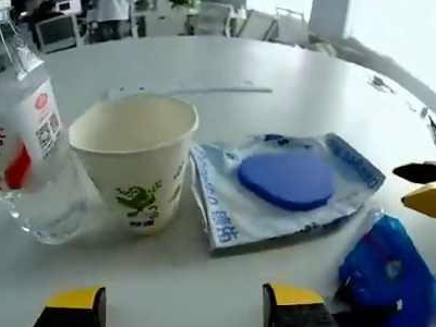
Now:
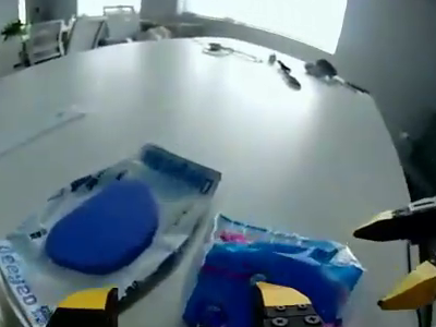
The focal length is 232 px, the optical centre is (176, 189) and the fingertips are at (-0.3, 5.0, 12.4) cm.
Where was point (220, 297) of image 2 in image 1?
[368, 266]
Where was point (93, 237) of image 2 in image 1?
[283, 178]
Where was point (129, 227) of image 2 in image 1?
[311, 185]
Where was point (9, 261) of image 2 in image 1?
[202, 162]
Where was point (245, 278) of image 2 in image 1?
[385, 261]
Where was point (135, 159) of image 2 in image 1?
[320, 140]
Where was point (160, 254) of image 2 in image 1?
[334, 213]
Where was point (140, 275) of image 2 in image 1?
[318, 220]
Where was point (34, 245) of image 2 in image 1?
[227, 163]
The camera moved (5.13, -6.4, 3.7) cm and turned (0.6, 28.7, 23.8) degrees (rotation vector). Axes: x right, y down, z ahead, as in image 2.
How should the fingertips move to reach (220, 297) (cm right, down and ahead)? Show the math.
Match in image 1: (368, 266)
Lens distortion: too large to triangulate
Estimated depth ≈ 13.5 cm
Right of the camera ≈ 2.8 cm
Down from the camera ≈ 6.8 cm
Offset = (right, down, depth) − fingertips = (2.8, 6.8, 13.5) − (-0.3, 5.0, 12.4) = (3.1, 1.8, 1.1) cm
Between the fingers? maybe
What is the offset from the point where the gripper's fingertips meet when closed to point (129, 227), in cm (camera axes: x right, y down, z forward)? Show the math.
Match in image 1: (311, 185)
Lens distortion: too large to triangulate
Estimated depth ≈ 19.0 cm
Right of the camera ≈ -4.0 cm
Down from the camera ≈ 3.1 cm
Offset = (right, down, depth) − fingertips = (-4.0, 3.1, 19.0) − (-0.3, 5.0, 12.4) = (-3.7, -1.9, 6.6) cm
Between the fingers? no
